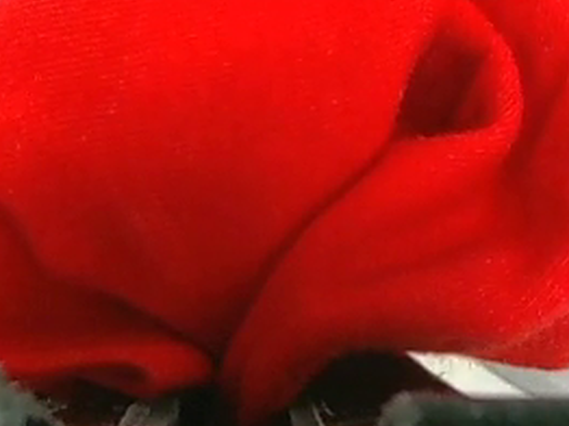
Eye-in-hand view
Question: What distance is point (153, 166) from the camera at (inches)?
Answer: Around 3.3 inches.

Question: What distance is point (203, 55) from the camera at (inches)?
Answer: Around 3.2 inches.

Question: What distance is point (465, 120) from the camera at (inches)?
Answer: Around 3.9 inches.

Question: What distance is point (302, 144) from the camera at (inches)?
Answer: Around 3.4 inches.

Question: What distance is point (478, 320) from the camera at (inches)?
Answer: Around 3.6 inches.

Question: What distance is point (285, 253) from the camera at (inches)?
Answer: Around 3.7 inches.

